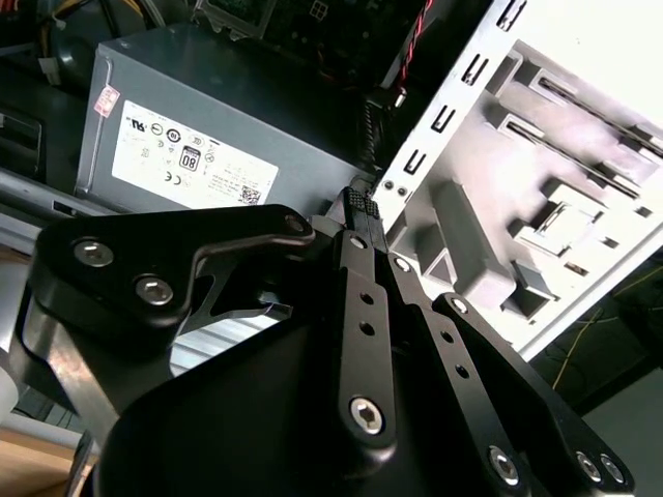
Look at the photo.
### Figure out whether pixel <402, 34> or pixel <433, 189> is nearer the camera.
pixel <402, 34>

### Figure out whether pixel <565, 421> or pixel <66, 46> is nearer the camera.
pixel <565, 421>

### Figure out whether pixel <247, 225> or pixel <506, 287> is nearer the camera.
pixel <247, 225>

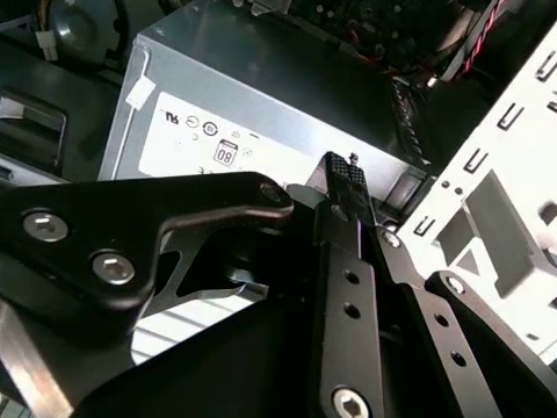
### Figure out whether pixel <545, 40> or pixel <446, 357> is nearer the camera.
pixel <446, 357>

### Figure out whether pixel <48, 386> or pixel <432, 164> is nearer the camera.
pixel <48, 386>

### Figure out whether pixel <247, 175> or pixel <536, 343> is nearer the camera.
pixel <247, 175>

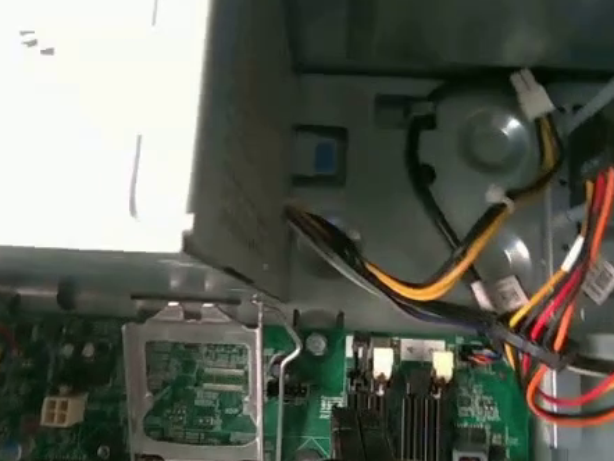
### Figure out whether pixel <110, 172> or pixel <321, 113> is nearer the camera.
pixel <110, 172>

### Figure out whether pixel <172, 268> or pixel <325, 217> is nearer the camera.
pixel <172, 268>

### Figure out whether pixel <575, 439> or pixel <477, 242> is nearer the camera.
pixel <477, 242>

